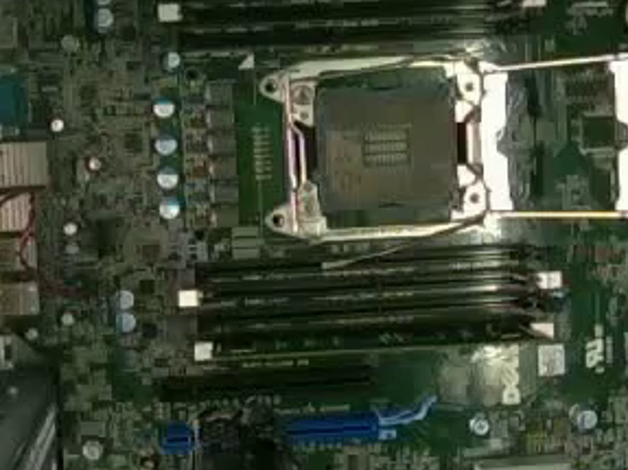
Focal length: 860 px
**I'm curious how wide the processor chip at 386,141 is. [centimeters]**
5.8 centimeters.

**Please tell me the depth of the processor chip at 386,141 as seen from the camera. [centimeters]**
35.8 centimeters.

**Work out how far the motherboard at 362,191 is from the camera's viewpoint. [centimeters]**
35.8 centimeters.

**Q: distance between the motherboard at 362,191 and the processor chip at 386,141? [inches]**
0.9 inches.

